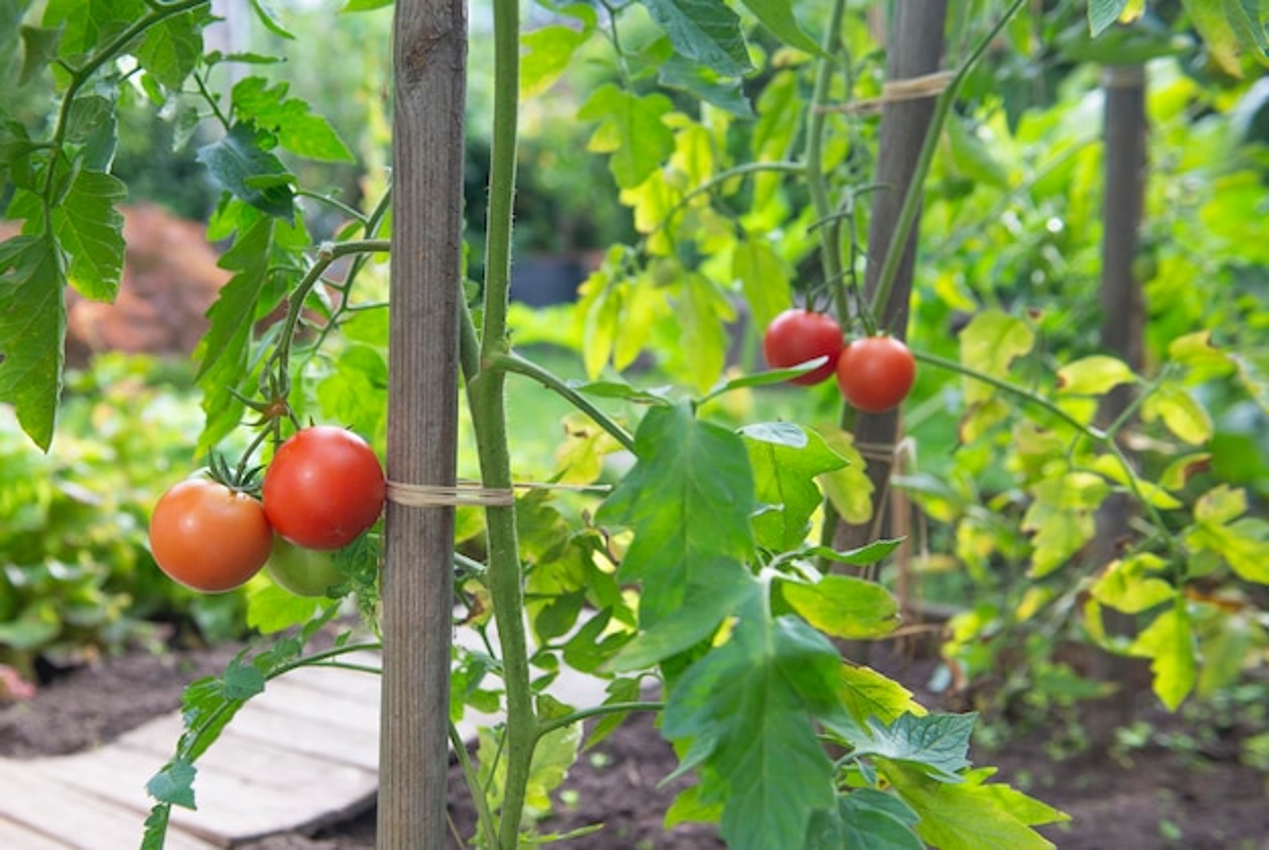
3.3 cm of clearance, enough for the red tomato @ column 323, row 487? no
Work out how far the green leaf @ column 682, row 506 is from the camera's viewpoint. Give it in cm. about 90.2 cm
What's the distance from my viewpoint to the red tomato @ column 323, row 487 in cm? about 99.3 cm
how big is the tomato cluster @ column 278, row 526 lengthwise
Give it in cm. about 12.3 cm
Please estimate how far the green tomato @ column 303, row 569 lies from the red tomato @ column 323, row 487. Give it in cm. about 8.1 cm
